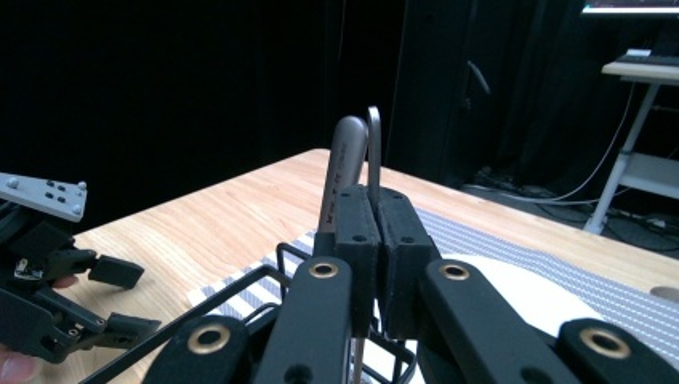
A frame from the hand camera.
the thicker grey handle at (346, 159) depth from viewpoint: 3.7 inches
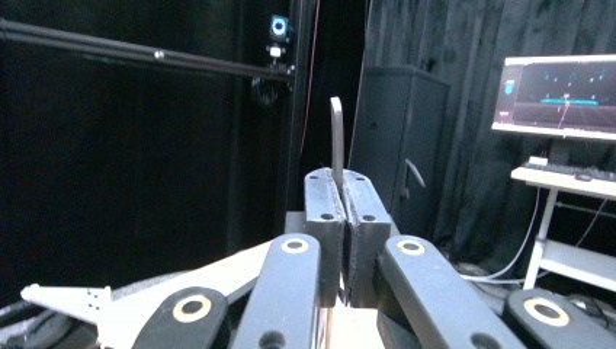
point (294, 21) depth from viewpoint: 56.6 inches
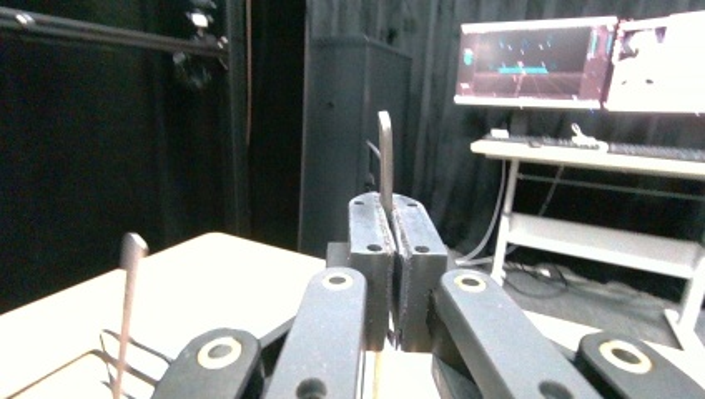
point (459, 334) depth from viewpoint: 2.5 inches
